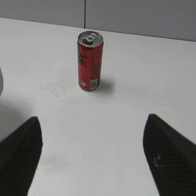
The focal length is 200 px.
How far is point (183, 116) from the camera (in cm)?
45.9
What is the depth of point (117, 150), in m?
0.40
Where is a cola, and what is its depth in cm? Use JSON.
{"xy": [90, 61], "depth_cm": 42.3}
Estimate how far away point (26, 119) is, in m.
0.44
